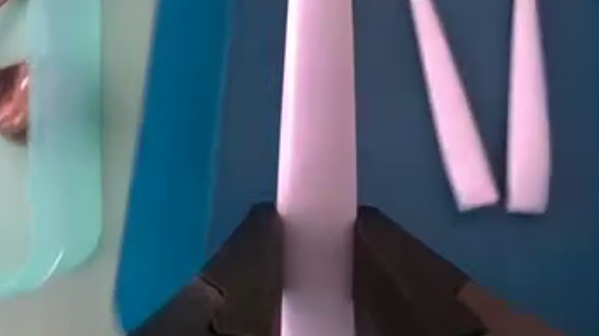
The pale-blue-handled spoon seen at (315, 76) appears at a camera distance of 4.3 in.
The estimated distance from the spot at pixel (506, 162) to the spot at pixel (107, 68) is 6.9 in.
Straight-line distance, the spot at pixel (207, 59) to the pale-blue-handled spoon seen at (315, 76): 5.1 in.
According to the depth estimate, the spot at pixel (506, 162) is 8.8 in from the camera.
